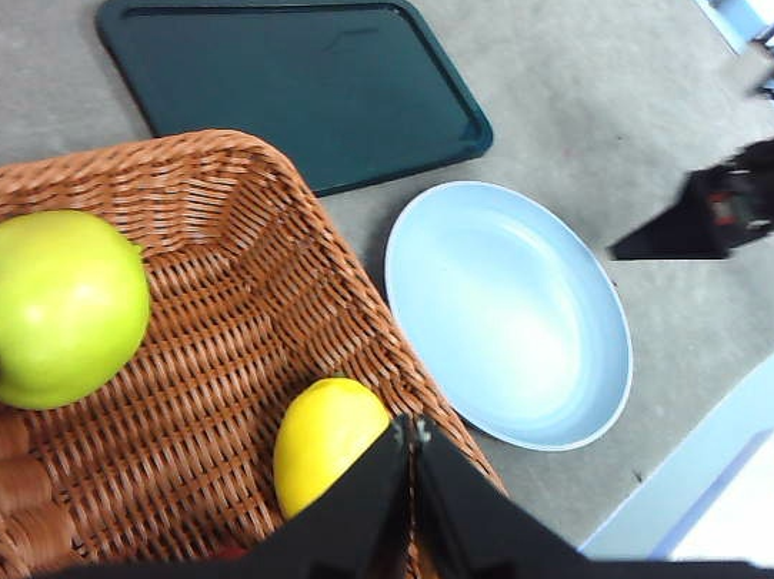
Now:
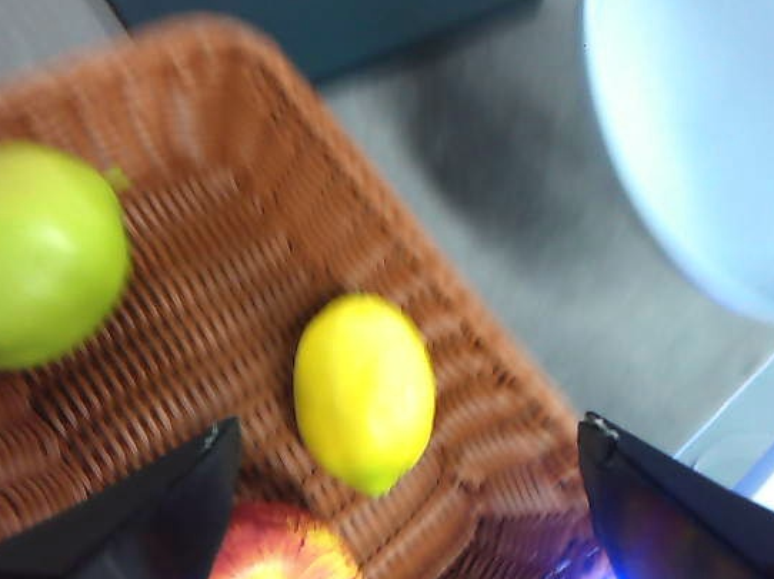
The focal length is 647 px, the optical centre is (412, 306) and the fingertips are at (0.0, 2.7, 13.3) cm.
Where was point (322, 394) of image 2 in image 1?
[307, 456]
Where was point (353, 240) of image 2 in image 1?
[336, 325]
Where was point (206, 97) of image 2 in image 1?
[221, 194]
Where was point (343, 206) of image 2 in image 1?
[332, 296]
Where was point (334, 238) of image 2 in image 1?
[319, 323]
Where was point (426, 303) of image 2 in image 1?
[396, 388]
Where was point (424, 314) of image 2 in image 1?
[394, 398]
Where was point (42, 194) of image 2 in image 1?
[88, 253]
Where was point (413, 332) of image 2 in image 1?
[384, 413]
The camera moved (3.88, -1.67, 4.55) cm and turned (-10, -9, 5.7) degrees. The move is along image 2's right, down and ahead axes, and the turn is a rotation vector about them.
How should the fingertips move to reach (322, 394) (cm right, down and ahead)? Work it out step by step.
Match in image 1: (307, 456)
Lens distortion: small
Corrected for the turn = (307, 456) rotated by (10, 9, -5.7) degrees = (420, 344)
Disparity in x = 420 - 322 = 98 px
Pixels from centre = 420 - 412 = 8 px
Depth = (focal length · move right - pixels from centre · move ahead) / disparity = (647 · 3.88 - 8 · 4.55) / 98 = (2510.36 - 36.4) / 98 = 2473.96 / 98 = 25.2 cm
Right of the camera = (x - centre x) · depth / focal length = (322 - 412) · 25.2 / 647 = -3.5 cm
Down from the camera = (y - centre y) · depth / focal length = (394 - 306) · 25.2 / 647 = 3.4 cm
From the fingertips = (right, down, depth) - fingertips = (-3.5, 3.4, 25.2) - (0.0, 2.7, 13.3) = (-3.5, 0.7, 11.9) cm
Between the fingers? no
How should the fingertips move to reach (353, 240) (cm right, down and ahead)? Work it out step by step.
Match in image 1: (336, 325)
Lens distortion: small
Corrected for the turn = (336, 325) rotated by (10, 9, -5.7) degrees = (434, 214)
Disparity in x = 434 - 353 = 81 px
Pixels from centre = 434 - 412 = 22 px
Depth = (focal length · move right - pixels from centre · move ahead) / disparity = (647 · 3.88 - 22 · 4.55) / 81 = (2510.36 - 100.1) / 81 = 2410.26 / 81 = 29.8 cm
Right of the camera = (x - centre x) · depth / focal length = (353 - 412) · 29.8 / 647 = -2.7 cm
Down from the camera = (y - centre y) · depth / focal length = (240 - 306) · 29.8 / 647 = -3.0 cm
From the fingertips = (right, down, depth) - fingertips = (-2.7, -3.0, 29.8) - (0.0, 2.7, 13.3) = (-2.7, -5.7, 16.5) cm
Between the fingers? no
